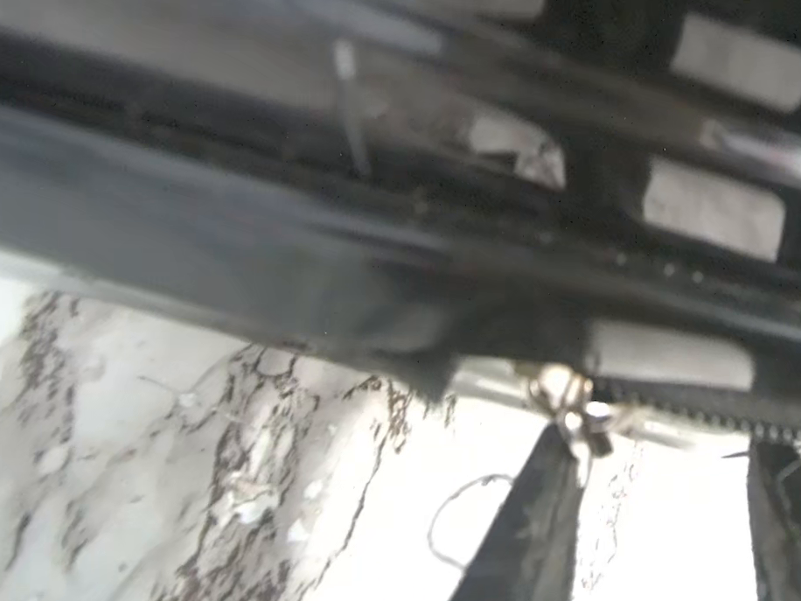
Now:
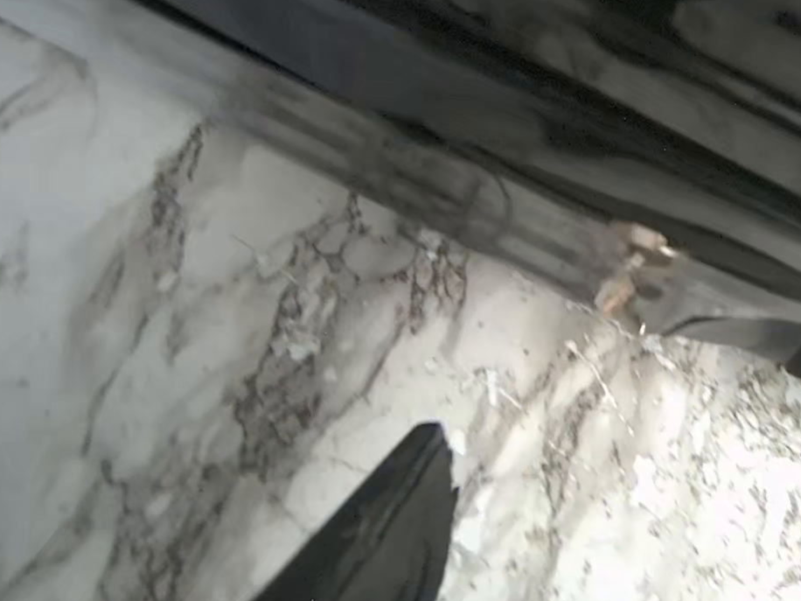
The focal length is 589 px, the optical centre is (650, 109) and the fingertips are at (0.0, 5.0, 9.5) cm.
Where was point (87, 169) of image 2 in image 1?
out of view
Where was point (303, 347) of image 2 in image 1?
[257, 505]
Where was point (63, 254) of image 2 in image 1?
out of view
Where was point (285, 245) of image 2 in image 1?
[216, 375]
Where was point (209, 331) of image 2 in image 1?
[122, 513]
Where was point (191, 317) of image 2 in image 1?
[95, 500]
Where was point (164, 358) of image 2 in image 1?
[60, 567]
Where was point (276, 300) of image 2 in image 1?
[213, 450]
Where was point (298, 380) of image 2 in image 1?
[255, 551]
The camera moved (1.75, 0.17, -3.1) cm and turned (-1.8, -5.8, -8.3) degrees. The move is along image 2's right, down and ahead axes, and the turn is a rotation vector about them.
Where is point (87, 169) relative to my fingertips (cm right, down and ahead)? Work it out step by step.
Same point in image 1: out of view, so can't triangulate
Depth by eye: about 19.3 cm
Right of the camera: about -18.6 cm
Down from the camera: about 1.8 cm
From the fingertips = (right, down, depth) - fingertips = (-18.6, 1.8, 19.3) - (0.0, 5.0, 9.5) = (-18.6, -3.2, 9.8) cm
Would the fingertips close on that exact spot? no
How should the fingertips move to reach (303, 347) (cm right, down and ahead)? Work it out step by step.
Same point in image 1: (257, 505)
Lens distortion: small, but non-square pixels can throw off triangulation
Depth by eye: about 19.4 cm
Right of the camera: about -11.5 cm
Down from the camera: about 7.4 cm
From the fingertips = (right, down, depth) - fingertips = (-11.5, 7.4, 19.4) - (0.0, 5.0, 9.5) = (-11.5, 2.4, 9.9) cm
Would the fingertips close on that exact spot? no
